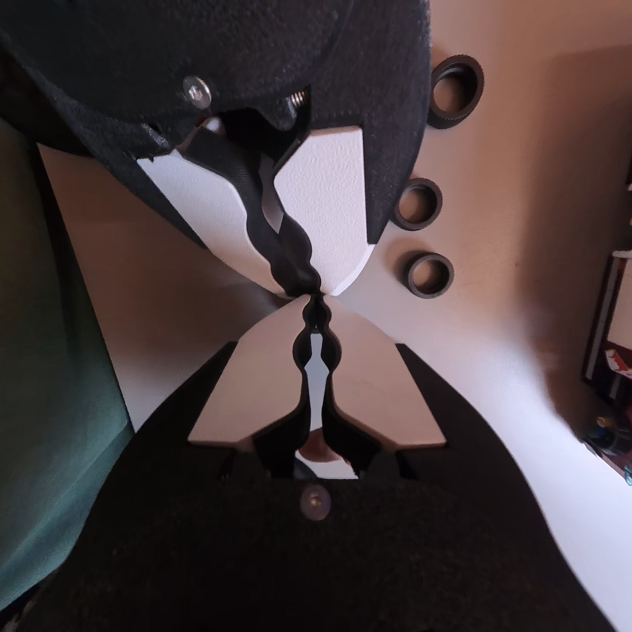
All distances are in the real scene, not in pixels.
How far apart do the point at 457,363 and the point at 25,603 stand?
188.4cm

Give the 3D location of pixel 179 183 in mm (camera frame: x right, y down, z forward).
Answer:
(-43, -42, 84)

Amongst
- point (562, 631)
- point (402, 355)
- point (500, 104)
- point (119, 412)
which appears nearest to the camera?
point (562, 631)

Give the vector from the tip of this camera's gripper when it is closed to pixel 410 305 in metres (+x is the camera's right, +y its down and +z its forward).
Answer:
(0.054, 0.002, 0.006)

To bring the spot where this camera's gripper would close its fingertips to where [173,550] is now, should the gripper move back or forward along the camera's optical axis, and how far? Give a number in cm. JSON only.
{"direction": "back", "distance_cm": 10.1}

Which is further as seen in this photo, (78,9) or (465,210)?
(465,210)

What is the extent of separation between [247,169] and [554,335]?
173 millimetres

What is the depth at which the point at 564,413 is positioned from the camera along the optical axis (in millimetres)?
156

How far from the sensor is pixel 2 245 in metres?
0.138

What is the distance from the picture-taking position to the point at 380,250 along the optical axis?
144 mm

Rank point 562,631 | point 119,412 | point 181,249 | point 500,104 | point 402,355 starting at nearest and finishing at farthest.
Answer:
point 562,631
point 402,355
point 500,104
point 181,249
point 119,412

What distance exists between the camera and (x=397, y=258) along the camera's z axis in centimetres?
14.4

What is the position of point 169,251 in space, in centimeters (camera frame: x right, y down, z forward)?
(-8.8, -3.9, 16.0)

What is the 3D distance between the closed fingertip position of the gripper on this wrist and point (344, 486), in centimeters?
10.2

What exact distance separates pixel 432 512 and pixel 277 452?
0.127ft

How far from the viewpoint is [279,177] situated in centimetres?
7.5

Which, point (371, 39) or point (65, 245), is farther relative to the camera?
point (65, 245)

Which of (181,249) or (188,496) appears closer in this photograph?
(188,496)

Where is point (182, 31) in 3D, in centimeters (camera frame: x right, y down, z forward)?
(-2.4, -5.1, 4.8)

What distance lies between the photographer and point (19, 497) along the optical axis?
14.4 cm

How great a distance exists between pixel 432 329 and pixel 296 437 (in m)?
0.111

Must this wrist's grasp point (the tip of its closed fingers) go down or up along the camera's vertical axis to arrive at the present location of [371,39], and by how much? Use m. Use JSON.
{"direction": "up", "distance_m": 0.042}

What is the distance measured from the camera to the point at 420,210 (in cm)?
13.5

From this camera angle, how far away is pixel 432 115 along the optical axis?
0.385 feet

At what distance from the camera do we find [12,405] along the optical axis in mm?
136

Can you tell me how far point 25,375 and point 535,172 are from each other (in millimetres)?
277

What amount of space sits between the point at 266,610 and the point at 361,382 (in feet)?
0.169
